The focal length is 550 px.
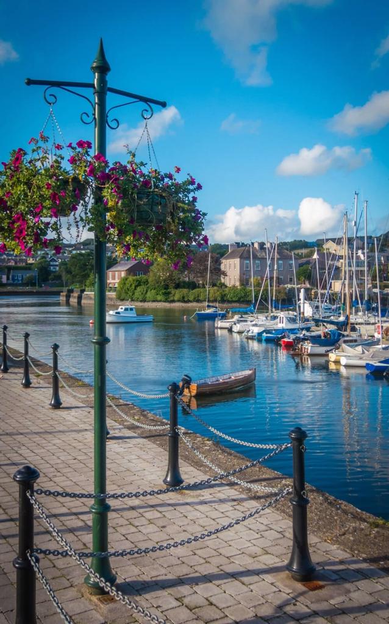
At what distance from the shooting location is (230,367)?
33500 mm

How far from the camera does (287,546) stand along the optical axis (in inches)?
224

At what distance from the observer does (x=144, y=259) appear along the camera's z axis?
5555 mm

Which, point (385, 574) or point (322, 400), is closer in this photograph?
point (385, 574)

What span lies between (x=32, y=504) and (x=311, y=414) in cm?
1808

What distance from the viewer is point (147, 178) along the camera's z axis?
5102 millimetres

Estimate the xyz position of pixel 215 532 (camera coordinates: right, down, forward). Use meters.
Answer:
(0.19, 1.98, 4.95)

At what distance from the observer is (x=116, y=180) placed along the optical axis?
16.1 ft

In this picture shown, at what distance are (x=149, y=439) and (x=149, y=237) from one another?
222 inches

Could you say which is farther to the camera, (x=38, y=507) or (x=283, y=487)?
(x=283, y=487)

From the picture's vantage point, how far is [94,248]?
516cm

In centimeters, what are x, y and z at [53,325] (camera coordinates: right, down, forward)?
(-1645, 153, 6425)

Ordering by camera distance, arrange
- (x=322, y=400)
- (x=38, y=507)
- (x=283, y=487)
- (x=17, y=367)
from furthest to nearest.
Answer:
(x=322, y=400) → (x=17, y=367) → (x=283, y=487) → (x=38, y=507)

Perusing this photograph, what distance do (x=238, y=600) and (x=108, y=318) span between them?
6749 cm

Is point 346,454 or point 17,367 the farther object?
point 17,367

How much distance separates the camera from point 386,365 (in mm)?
30641

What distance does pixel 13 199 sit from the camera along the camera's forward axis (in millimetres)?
4871

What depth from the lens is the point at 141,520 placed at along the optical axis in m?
6.42

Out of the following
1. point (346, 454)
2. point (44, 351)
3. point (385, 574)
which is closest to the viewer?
point (385, 574)

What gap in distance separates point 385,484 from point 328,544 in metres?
8.39

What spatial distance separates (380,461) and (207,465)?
343 inches

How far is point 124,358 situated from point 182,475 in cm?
3019

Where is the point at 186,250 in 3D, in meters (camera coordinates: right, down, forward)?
(-0.08, -0.63, 5.69)
